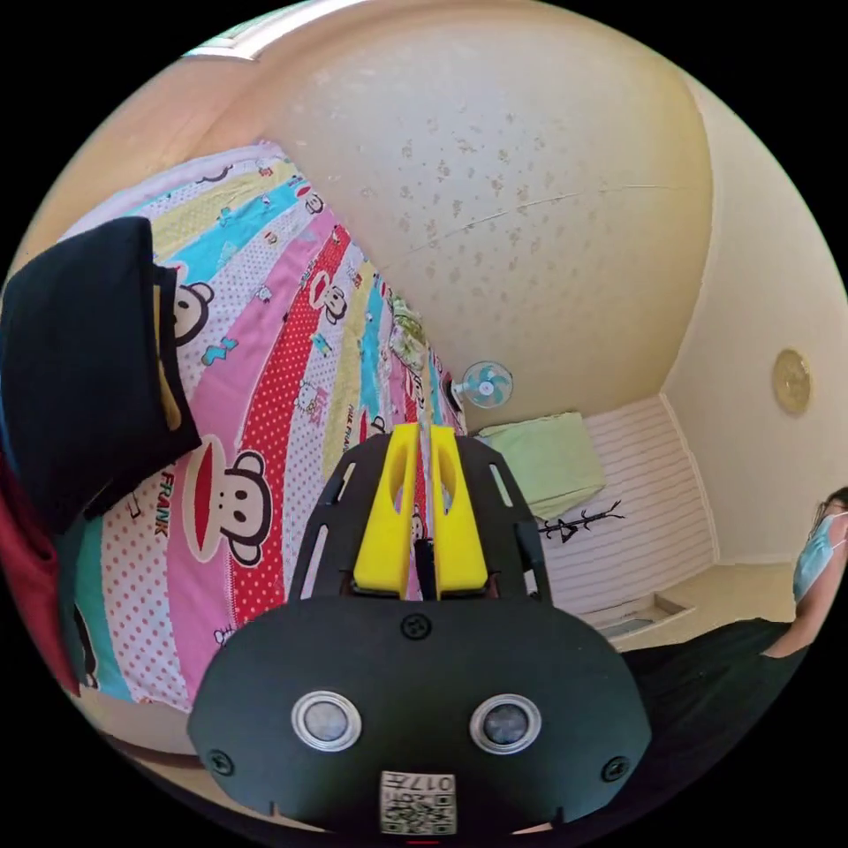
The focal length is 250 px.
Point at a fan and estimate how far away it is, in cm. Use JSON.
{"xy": [484, 384], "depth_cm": 153.7}
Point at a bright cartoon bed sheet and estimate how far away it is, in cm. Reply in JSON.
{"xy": [287, 363], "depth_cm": 48.2}
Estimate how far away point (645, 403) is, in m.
2.118
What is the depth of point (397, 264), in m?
1.069
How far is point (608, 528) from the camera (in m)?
1.857
